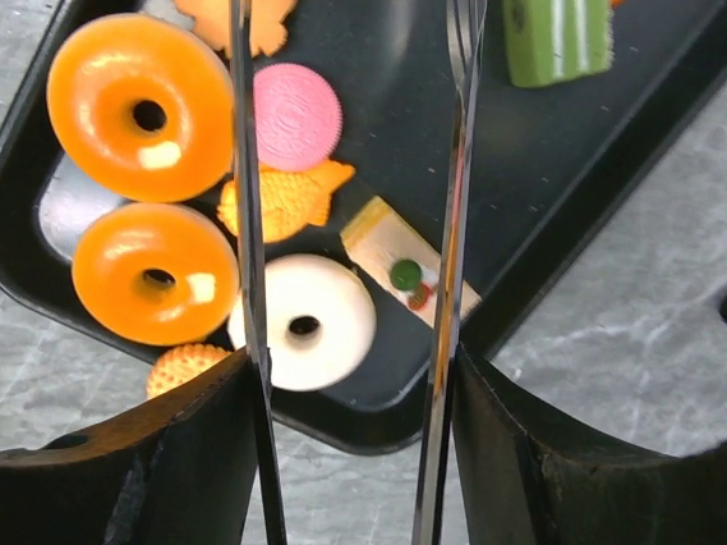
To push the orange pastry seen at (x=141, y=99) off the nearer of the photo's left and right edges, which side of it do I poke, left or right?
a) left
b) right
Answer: b
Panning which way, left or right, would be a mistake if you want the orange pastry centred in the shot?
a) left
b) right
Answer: b
